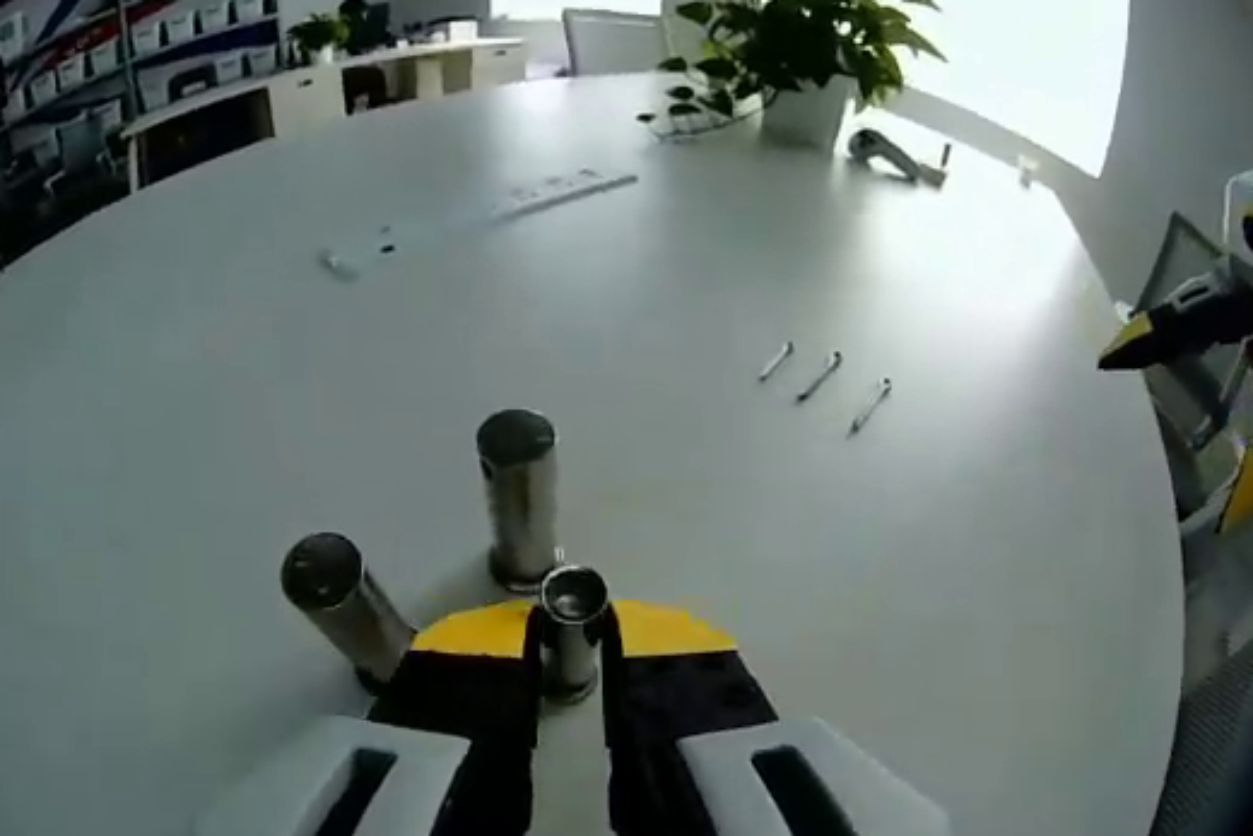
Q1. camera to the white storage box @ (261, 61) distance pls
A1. about 351 cm

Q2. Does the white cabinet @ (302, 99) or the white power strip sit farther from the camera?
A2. the white cabinet

